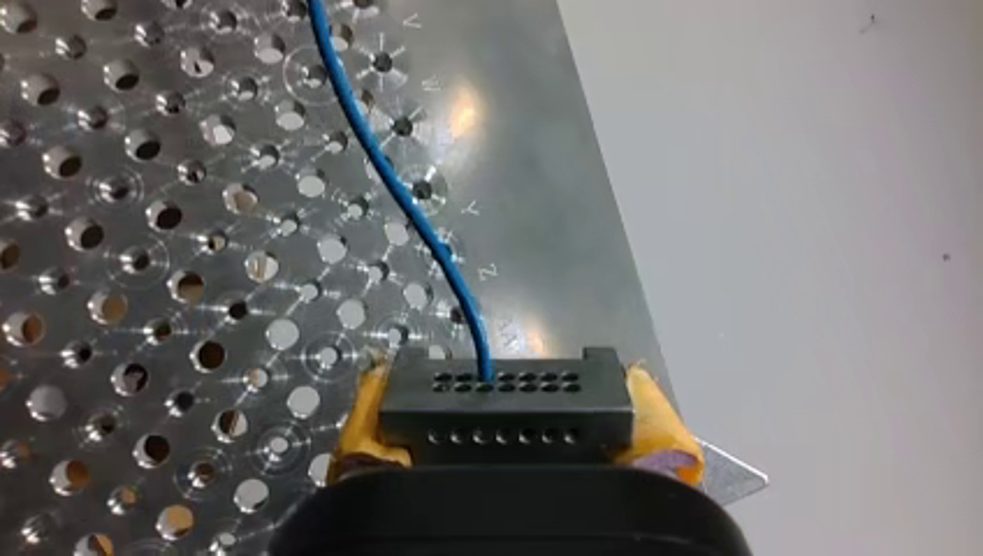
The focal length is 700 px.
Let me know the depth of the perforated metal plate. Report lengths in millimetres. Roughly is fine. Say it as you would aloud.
one hundred ninety-two millimetres
